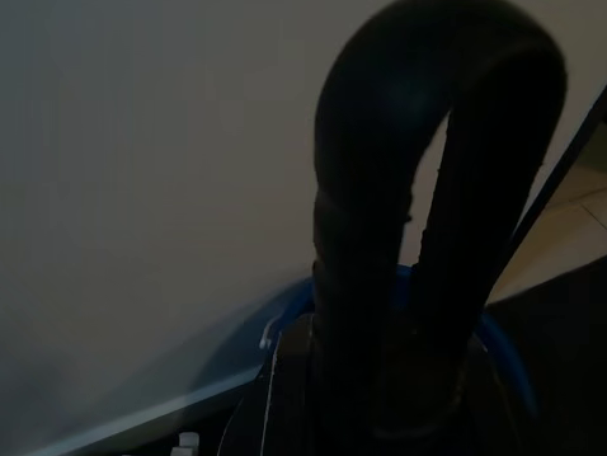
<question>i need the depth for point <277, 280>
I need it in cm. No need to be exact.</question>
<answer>~55 cm</answer>
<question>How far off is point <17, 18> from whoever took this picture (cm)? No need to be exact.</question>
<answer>~28 cm</answer>
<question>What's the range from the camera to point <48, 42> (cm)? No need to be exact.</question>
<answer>~29 cm</answer>
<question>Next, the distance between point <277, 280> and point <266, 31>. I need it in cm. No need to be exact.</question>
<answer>~28 cm</answer>
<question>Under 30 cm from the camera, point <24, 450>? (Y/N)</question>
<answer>N</answer>
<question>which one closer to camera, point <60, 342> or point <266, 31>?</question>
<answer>point <266, 31></answer>
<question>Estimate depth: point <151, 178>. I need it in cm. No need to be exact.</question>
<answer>~38 cm</answer>
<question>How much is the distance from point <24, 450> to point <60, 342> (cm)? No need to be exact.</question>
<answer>~20 cm</answer>
